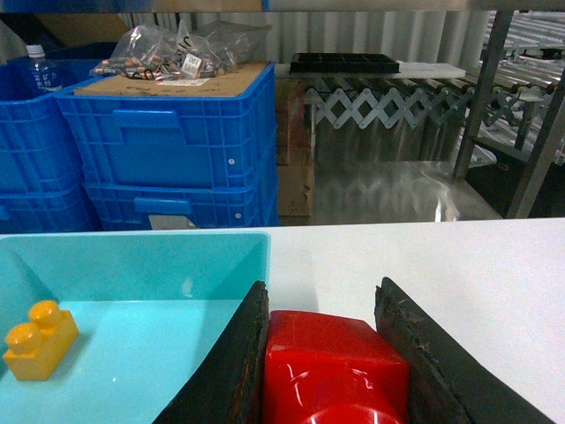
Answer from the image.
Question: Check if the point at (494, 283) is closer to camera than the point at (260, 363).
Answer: no

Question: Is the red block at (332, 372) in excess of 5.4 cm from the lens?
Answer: yes

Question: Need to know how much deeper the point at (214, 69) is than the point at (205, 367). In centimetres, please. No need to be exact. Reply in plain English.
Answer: About 70 cm.

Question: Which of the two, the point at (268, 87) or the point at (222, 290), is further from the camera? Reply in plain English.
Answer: The point at (268, 87) is more distant.

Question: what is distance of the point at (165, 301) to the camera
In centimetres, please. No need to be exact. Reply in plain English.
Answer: 45 cm, roughly.

